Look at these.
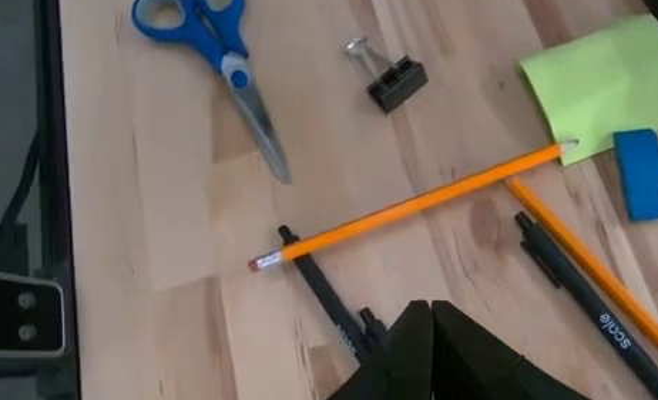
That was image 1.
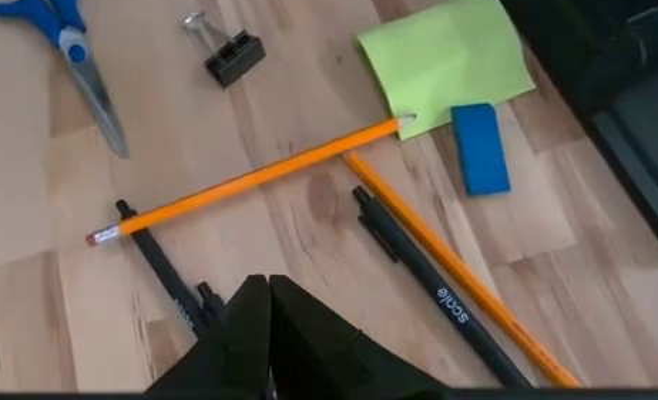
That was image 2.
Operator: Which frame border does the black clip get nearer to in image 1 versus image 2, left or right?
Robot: right
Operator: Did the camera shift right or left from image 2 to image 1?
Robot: left
